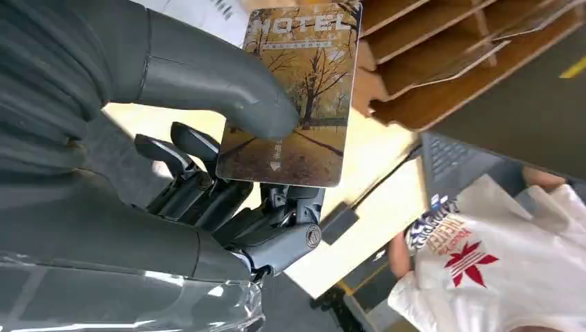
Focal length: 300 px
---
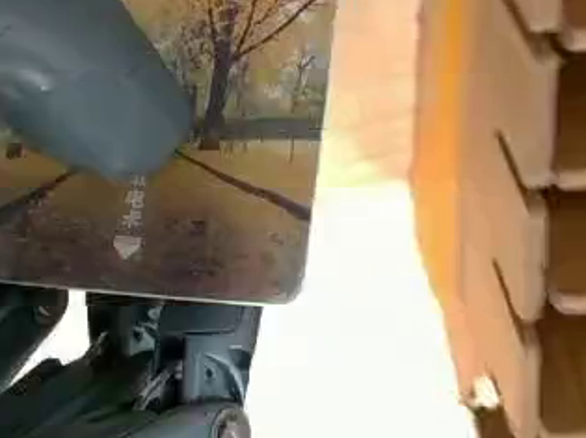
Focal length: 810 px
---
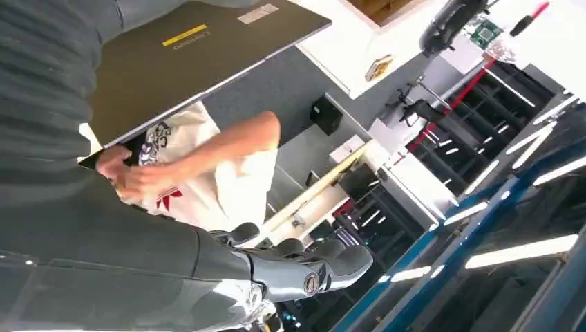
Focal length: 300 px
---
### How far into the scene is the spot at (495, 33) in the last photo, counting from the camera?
About 79.4 cm.

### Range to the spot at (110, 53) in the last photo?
The spot at (110, 53) in the last photo sits about 44.3 cm away.

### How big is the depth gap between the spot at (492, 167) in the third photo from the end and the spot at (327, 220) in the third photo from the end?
About 14.6 cm further away.

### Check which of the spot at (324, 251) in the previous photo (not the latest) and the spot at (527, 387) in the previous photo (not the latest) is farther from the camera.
I'd go with the spot at (324, 251) in the previous photo (not the latest).

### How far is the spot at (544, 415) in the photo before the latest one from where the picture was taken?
Its depth is about 18.6 cm.

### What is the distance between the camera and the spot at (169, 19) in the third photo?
It's roughly 49.0 cm from the lens.

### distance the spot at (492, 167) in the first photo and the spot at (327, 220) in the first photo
roughly 41.4 cm

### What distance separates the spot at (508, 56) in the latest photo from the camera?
81.2 cm, roughly.

